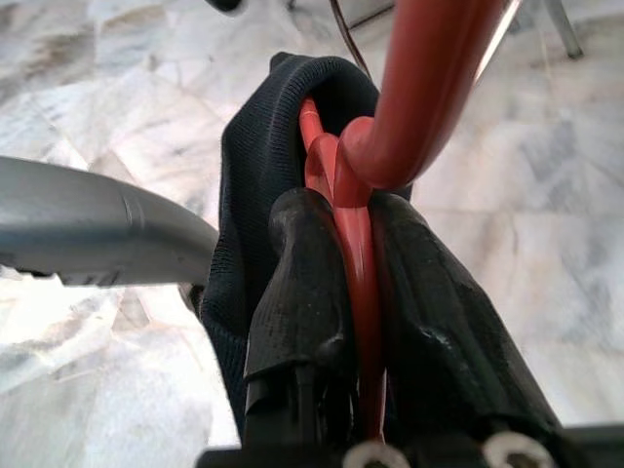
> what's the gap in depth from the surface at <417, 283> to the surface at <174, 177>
~1069 mm
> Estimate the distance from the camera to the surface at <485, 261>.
~838 mm
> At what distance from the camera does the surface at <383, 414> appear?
~72 mm
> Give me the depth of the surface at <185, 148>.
~1180 mm
